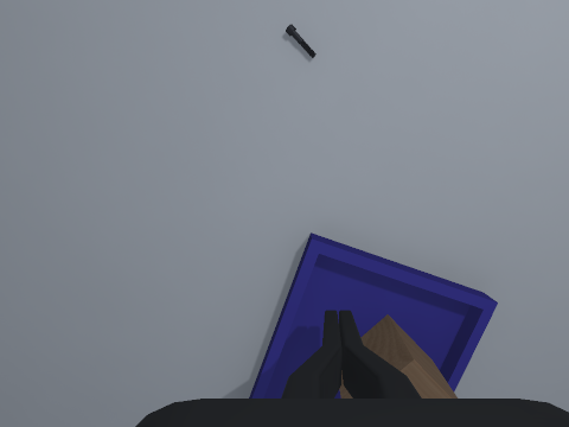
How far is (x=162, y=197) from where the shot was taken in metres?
0.171

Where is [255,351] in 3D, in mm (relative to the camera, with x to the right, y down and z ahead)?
(-17, 84, 186)

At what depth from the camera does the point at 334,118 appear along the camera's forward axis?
15.9 cm

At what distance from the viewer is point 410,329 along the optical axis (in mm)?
175

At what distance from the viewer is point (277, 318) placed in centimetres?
18.1

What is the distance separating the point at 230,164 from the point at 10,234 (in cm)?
12.6

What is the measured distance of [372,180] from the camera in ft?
0.538

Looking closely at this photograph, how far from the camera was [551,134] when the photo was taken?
154mm

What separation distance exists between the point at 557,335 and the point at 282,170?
200mm

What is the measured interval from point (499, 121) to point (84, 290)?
25.0cm

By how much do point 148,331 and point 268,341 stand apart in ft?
0.231

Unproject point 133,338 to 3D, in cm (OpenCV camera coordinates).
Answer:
(-8.8, 7.4, 18.7)

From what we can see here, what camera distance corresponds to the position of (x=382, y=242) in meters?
0.170

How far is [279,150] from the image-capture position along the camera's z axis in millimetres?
164

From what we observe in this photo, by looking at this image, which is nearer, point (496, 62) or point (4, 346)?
point (496, 62)

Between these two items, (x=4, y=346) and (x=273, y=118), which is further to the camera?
(x=4, y=346)
